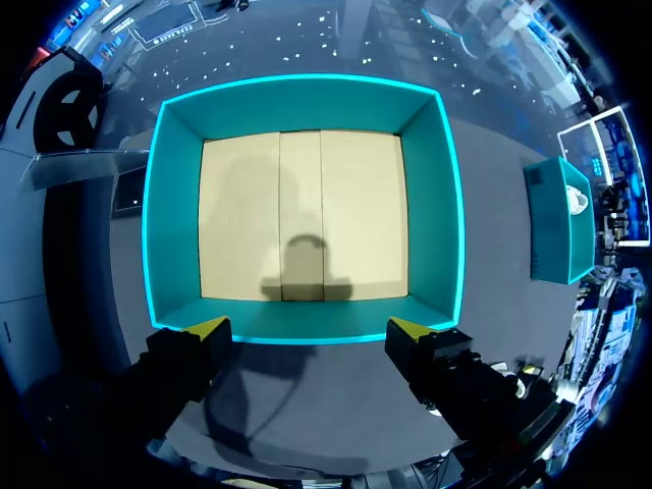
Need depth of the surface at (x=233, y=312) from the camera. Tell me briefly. The camera is 0.268 m from the surface at (x=233, y=312).
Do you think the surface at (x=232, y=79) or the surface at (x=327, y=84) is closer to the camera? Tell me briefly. The surface at (x=327, y=84) is closer.
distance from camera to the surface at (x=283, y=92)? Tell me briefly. Depth: 0.220 m.
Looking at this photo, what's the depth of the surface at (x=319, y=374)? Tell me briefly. Maybe 0.340 m.
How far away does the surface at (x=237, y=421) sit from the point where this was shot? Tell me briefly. Approximately 0.336 m.
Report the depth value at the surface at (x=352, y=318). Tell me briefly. 0.253 m or so.
